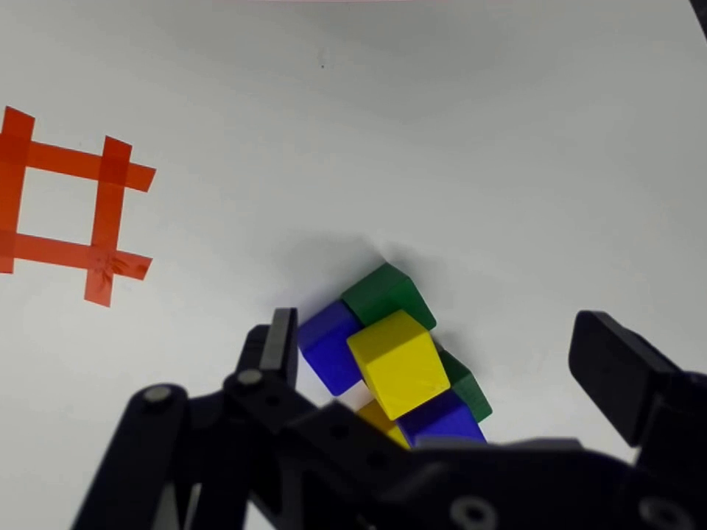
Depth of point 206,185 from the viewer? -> About 37.9 centimeters.
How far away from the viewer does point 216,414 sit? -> About 11.0 centimeters.
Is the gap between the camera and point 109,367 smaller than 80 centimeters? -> Yep.
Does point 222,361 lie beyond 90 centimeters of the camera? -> Nope.
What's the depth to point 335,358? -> About 38.1 centimeters.
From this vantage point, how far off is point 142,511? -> About 7.5 centimeters.
